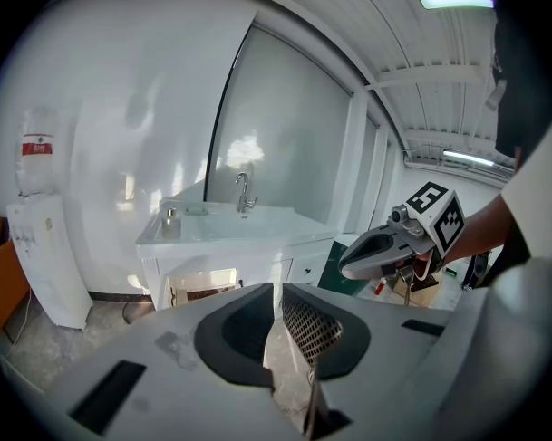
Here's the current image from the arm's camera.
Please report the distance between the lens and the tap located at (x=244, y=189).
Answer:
About 869 millimeters.
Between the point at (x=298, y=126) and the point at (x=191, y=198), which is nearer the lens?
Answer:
The point at (x=191, y=198).
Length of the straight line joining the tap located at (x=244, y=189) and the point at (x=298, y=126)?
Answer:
About 860 millimeters.
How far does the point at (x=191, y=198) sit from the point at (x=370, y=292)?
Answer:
About 2098 millimeters.
